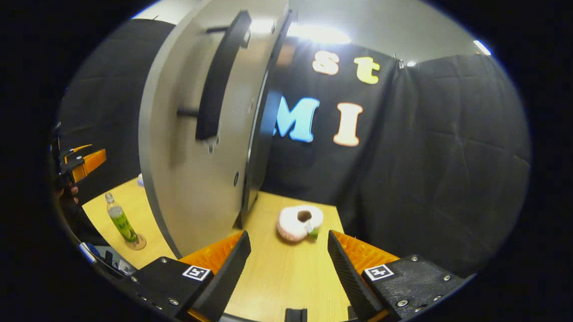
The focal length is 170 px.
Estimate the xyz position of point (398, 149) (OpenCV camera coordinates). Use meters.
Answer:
(0.622, -0.075, 0.733)

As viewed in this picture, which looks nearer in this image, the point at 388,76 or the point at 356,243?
the point at 356,243

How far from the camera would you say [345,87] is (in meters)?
0.889

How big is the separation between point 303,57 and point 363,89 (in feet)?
1.568

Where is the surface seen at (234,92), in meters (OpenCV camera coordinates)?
(-0.083, -0.123, 0.225)

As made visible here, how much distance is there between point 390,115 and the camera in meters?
0.833

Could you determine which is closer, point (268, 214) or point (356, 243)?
point (356, 243)

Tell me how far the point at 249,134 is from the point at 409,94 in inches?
39.64

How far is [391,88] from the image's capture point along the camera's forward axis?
0.837 metres

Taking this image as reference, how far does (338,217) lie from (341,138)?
20.01 inches

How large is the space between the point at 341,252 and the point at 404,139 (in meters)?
0.895

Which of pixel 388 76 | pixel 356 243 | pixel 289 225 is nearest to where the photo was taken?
pixel 356 243

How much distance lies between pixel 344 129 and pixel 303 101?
1.023 feet

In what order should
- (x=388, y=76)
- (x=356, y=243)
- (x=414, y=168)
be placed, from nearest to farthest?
(x=356, y=243)
(x=414, y=168)
(x=388, y=76)

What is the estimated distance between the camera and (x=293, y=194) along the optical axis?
95.1 centimetres

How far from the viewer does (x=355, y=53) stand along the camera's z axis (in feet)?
2.777

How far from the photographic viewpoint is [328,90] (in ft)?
2.955

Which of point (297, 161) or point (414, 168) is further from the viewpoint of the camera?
point (297, 161)

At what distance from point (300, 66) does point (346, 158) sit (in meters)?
0.748

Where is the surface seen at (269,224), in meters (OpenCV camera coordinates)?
(-0.067, 0.275, 0.570)

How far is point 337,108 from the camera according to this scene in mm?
903

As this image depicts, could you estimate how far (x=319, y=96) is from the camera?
0.906 metres

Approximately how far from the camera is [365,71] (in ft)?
2.819
